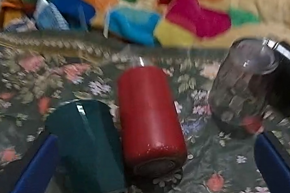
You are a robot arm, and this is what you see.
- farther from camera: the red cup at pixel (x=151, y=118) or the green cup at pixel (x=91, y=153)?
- the red cup
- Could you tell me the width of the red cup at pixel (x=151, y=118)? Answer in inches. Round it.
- 2in
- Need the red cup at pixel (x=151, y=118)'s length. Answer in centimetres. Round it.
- 12cm
